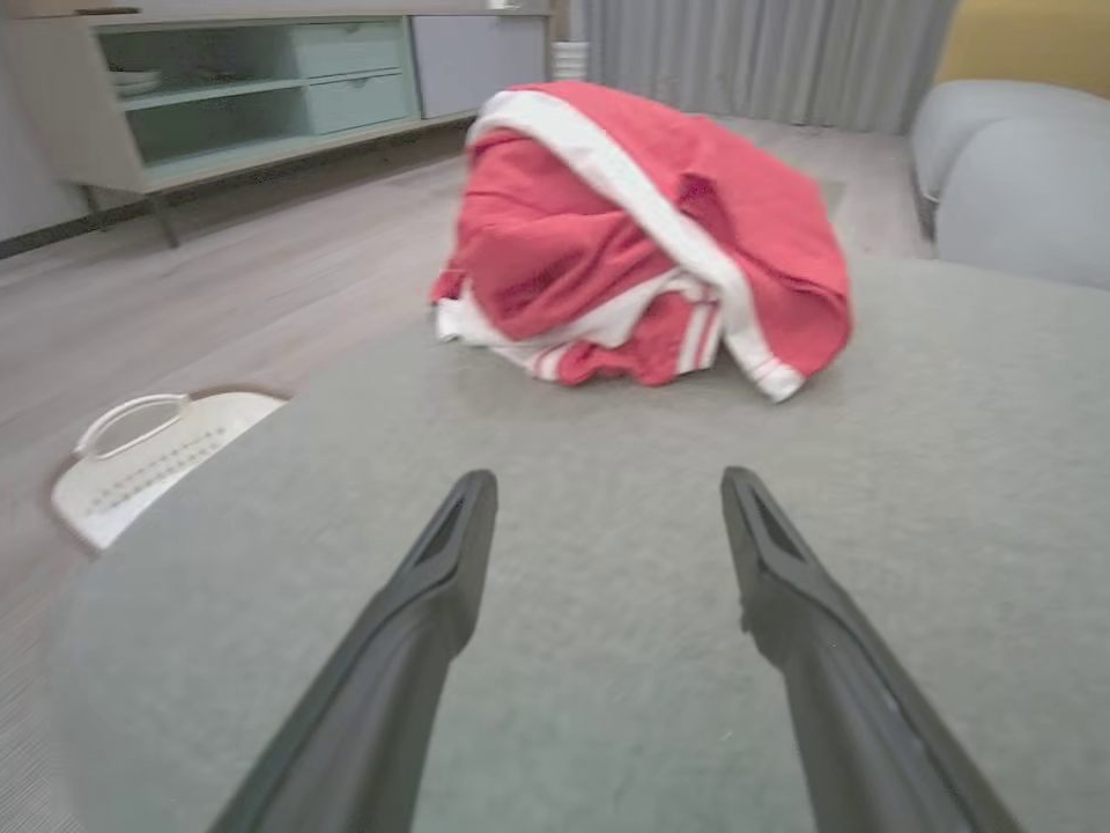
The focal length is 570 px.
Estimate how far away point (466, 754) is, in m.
0.148
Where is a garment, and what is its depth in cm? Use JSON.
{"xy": [653, 233], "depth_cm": 24.0}
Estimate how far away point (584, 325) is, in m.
0.253
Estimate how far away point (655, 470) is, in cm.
21.7
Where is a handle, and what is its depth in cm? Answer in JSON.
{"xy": [141, 448], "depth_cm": 62.0}
